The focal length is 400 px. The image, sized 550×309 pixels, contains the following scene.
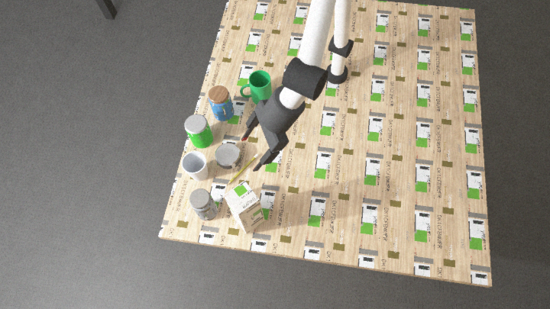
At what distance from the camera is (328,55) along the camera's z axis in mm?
1513

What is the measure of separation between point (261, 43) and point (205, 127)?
1.568 feet

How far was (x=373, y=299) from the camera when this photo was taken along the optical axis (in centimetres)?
170.7

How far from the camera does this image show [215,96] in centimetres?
130.4

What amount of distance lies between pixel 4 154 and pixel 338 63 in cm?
182.9

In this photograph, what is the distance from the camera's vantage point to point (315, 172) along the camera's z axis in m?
1.30

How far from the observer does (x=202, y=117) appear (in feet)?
4.21

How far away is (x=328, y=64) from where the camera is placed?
4.902 ft

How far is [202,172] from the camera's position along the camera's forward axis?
1.24 metres

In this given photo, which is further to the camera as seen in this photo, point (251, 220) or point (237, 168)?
point (237, 168)

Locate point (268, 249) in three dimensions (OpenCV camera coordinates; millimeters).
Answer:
(-20, 287, 1194)

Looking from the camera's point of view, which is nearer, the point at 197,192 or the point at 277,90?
the point at 277,90

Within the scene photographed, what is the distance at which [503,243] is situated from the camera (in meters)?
1.79

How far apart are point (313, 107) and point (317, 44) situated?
26.75 inches

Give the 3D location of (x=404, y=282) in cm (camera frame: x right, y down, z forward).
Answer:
(57.4, 57.0, 173.2)

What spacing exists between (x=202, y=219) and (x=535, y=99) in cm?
192.7

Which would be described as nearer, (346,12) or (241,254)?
(346,12)

